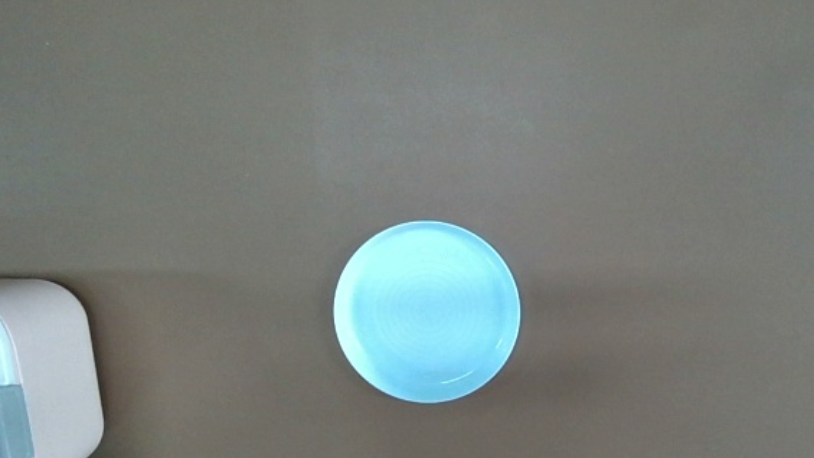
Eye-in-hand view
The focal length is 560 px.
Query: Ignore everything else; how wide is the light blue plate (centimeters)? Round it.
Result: About 19 cm
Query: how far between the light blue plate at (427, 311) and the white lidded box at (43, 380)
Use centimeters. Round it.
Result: About 34 cm
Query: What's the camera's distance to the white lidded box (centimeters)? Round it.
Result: About 47 cm
